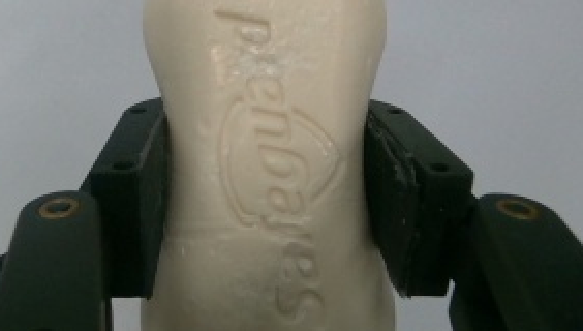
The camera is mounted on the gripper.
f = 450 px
Where along the depth axis is the spot at (127, 135), counting from the camera?
around 8.6 cm
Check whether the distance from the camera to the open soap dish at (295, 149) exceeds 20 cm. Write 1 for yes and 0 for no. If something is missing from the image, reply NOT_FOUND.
NOT_FOUND
Point to the cream soap bar, then give the depth in centimeters. If something is missing from the image, reply NOT_FOUND.
(269, 154), 8.9 cm
